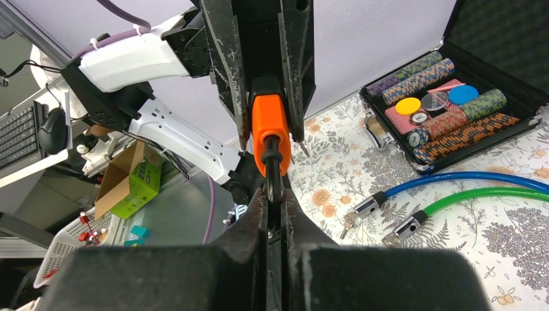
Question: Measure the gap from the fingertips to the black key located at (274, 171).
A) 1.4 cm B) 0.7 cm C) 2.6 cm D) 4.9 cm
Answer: C

